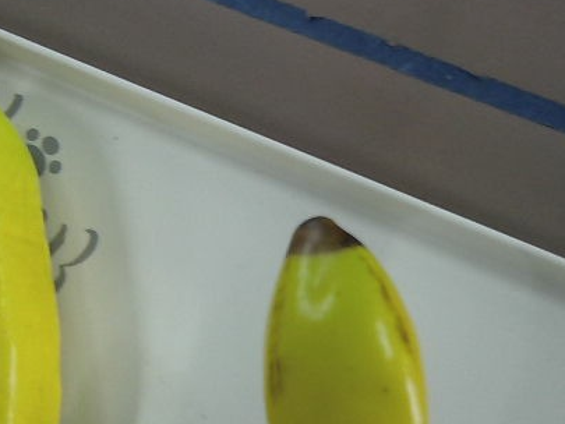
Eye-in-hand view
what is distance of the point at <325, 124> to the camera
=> 23.6 centimetres.
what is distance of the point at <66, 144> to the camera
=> 24.8 centimetres.
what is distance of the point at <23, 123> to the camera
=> 25.1 centimetres.
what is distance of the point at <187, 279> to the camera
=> 23.5 centimetres.
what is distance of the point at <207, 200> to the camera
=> 23.7 centimetres.
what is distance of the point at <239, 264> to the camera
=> 23.2 centimetres.
